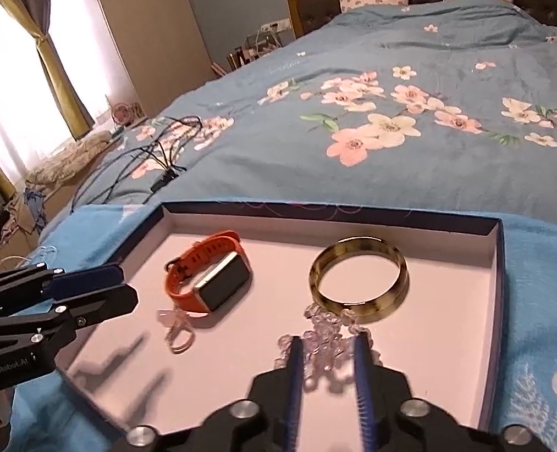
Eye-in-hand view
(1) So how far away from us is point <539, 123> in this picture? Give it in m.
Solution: Point <539, 123> sits 0.475 metres from the camera.
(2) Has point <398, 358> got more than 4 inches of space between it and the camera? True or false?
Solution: true
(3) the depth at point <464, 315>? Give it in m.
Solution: The distance between the lens and point <464, 315> is 0.162 metres.
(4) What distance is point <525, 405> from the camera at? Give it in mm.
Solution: From where the picture was taken, point <525, 405> is about 110 millimetres away.
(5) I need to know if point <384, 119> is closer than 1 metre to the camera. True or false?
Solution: true
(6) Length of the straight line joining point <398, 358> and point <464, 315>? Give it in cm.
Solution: The 3D distance between point <398, 358> and point <464, 315> comes to 4.6 centimetres.
